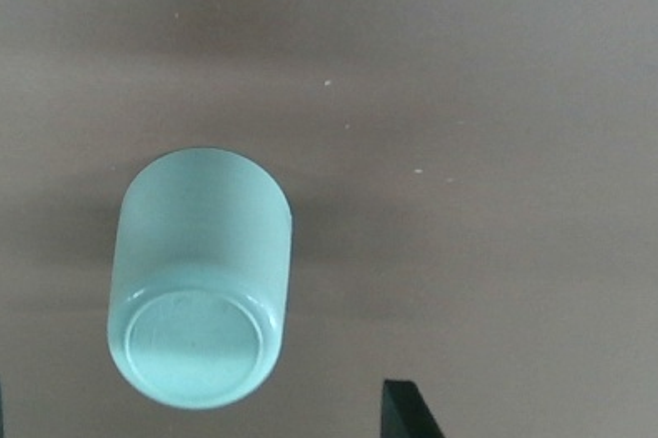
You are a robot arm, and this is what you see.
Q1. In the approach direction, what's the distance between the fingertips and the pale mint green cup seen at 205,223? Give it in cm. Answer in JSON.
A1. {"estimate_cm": 6.2}

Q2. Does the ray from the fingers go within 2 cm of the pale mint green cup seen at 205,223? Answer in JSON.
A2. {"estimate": false}

